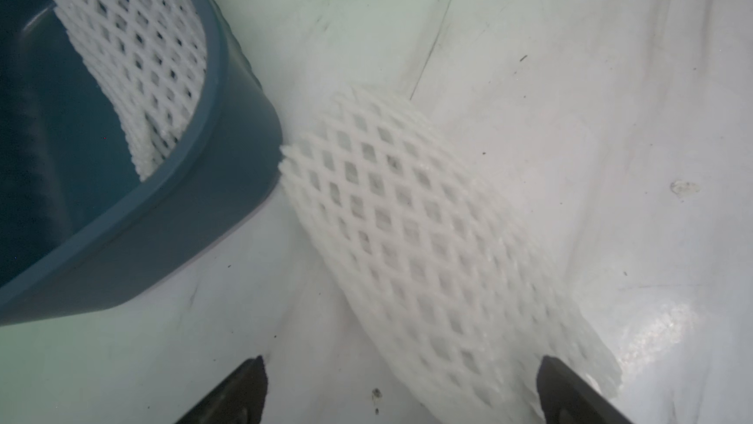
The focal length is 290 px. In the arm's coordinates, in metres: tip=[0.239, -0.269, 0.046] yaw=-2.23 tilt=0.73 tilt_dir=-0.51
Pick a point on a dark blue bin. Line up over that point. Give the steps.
Dark blue bin: at (92, 234)
Spot straight below the gripper: (414, 352)
Error right in the picture ~ -0.090 m
Error up in the picture ~ 0.041 m
Picture right, in the arm's axes = (cos(yaw), sin(yaw)) = (cos(-2.23), sin(-2.23)) = (-0.612, -0.790)
Picture up, in the arm's axes = (-sin(yaw), cos(yaw)) = (0.790, -0.612)
Move = error right * picture right + error up * picture up = -0.090 * (-0.612, -0.790) + 0.041 * (0.790, -0.612) = (0.087, 0.046) m
Goal = tip + move = (0.239, -0.269) + (0.087, 0.046) = (0.326, -0.223) m
Length of the move = sqrt(0.087**2 + 0.046**2) = 0.098 m
Lined up to begin with (within 0.02 m)? 0.098 >= 0.02, so no
